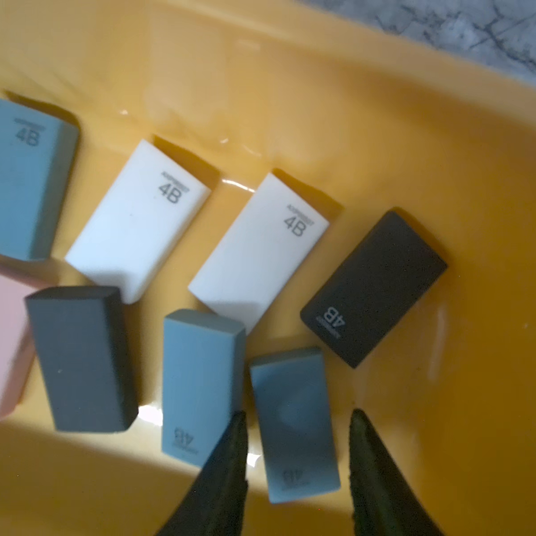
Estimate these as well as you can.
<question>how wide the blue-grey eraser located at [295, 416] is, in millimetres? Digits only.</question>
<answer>23</answer>
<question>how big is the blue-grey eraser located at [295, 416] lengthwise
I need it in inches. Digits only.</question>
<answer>1.8</answer>
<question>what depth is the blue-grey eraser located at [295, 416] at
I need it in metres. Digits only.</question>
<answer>0.097</answer>
